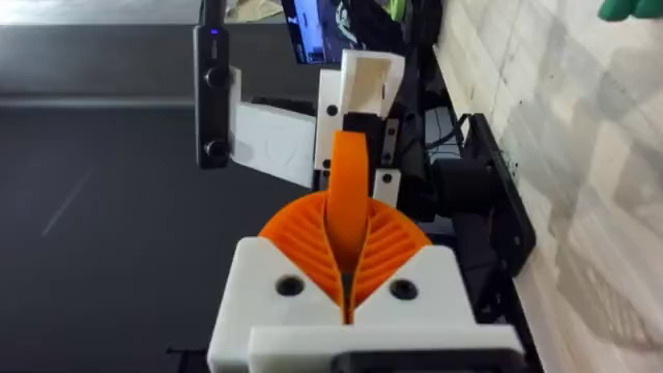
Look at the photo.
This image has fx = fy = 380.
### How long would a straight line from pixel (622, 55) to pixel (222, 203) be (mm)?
About 2545 millimeters.

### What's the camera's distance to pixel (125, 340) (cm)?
Maybe 197.1 centimeters.

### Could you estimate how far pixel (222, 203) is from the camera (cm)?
It's 258.6 centimeters away.

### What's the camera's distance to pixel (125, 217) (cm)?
That's 252.2 centimeters.

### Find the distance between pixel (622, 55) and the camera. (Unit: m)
Its depth is about 0.238 meters.

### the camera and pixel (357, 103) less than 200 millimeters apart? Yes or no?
no

